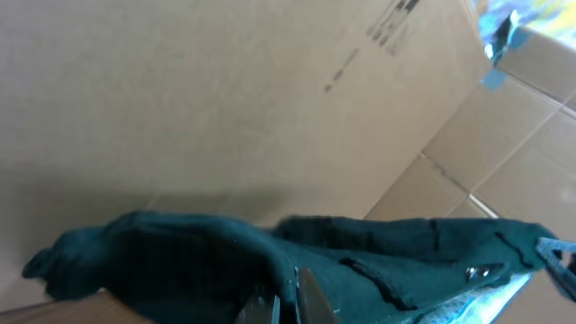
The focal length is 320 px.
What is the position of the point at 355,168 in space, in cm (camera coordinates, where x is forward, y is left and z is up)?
(78.8, -16.5, -1.7)

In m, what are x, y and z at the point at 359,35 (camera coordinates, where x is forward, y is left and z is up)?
(0.455, -0.101, 0.179)

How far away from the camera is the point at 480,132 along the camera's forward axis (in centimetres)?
88.9

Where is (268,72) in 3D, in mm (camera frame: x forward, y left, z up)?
(406, 25, 112)

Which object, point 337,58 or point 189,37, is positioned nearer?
point 189,37

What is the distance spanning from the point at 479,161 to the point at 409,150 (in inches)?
7.53

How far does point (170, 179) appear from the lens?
17.54 inches

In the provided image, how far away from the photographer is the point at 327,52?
439 millimetres

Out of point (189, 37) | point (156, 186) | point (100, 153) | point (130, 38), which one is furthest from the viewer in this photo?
point (156, 186)

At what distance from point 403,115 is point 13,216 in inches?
27.65

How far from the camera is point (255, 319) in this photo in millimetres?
61

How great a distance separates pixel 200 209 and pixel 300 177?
0.213 m

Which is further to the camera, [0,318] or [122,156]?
[0,318]

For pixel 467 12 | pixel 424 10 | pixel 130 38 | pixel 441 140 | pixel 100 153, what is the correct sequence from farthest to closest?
pixel 441 140 > pixel 467 12 > pixel 424 10 > pixel 100 153 > pixel 130 38

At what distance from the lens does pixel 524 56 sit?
843 millimetres

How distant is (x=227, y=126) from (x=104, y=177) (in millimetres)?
161

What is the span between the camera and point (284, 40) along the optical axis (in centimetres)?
38.2

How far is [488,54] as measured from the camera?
0.796m

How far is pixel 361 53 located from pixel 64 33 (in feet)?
1.234

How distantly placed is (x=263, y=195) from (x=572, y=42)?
85.4cm

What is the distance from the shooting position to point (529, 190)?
2.643 feet

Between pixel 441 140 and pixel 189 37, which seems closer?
pixel 189 37

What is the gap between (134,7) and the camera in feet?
0.870
